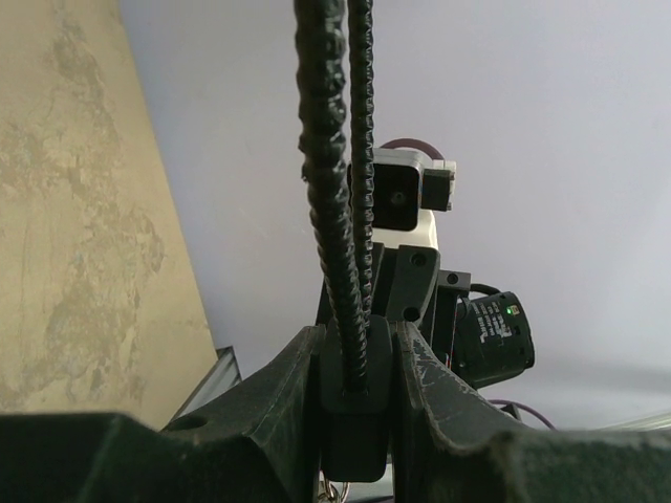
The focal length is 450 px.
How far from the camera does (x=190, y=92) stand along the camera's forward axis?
0.689m

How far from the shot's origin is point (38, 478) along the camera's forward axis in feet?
0.107

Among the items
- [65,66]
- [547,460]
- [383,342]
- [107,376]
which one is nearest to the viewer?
[547,460]

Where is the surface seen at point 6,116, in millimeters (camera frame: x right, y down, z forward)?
(-266, -109, 396)

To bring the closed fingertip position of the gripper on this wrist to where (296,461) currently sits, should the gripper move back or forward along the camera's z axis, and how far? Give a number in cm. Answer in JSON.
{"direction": "back", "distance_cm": 5.7}

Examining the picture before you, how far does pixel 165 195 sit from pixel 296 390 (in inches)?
24.30

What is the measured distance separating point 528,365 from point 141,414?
0.392 m

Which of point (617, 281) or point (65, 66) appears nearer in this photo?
point (65, 66)

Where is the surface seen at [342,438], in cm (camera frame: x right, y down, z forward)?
(0.2, 4.4, 10.6)

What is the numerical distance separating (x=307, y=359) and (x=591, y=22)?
73.9 centimetres

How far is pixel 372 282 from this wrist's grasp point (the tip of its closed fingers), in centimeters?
7.2

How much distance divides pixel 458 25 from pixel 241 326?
1.878 feet

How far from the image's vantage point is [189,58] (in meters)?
0.681

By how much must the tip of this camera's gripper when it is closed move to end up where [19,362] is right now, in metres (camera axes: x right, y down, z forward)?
(-0.238, 0.054, 0.204)

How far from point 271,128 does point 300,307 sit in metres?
0.282

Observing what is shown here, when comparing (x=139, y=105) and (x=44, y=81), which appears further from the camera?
(x=139, y=105)

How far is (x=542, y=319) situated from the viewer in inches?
28.12

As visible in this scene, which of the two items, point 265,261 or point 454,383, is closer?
point 454,383

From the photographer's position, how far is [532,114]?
0.656 m

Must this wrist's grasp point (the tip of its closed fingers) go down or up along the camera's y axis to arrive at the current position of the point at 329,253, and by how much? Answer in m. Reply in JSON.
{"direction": "up", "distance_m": 0.026}

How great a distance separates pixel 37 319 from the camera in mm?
378

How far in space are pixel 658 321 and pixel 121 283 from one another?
31.38 inches

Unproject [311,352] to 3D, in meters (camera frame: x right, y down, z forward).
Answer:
(-0.006, 0.026, 0.115)

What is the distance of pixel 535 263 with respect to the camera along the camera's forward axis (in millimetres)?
698

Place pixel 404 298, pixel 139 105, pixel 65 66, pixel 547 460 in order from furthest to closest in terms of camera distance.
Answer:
pixel 139 105 > pixel 65 66 > pixel 404 298 > pixel 547 460

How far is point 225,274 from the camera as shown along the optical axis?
0.737m

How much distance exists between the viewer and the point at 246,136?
2.282 ft
